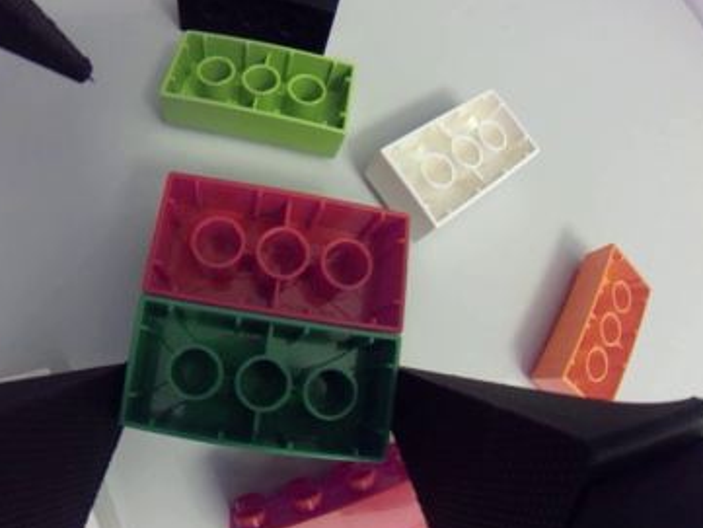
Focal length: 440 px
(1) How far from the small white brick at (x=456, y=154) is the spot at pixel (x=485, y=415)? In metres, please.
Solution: It's about 0.102 m.
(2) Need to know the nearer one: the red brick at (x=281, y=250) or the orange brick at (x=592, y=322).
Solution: Going with the red brick.
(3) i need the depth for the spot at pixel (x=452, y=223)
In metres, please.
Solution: It's about 0.168 m away.
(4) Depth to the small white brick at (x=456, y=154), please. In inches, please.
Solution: Close to 6.0 in.
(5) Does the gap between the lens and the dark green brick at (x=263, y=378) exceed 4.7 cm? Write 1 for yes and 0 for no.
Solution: 1
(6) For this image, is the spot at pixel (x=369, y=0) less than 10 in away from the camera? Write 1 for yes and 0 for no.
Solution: 1
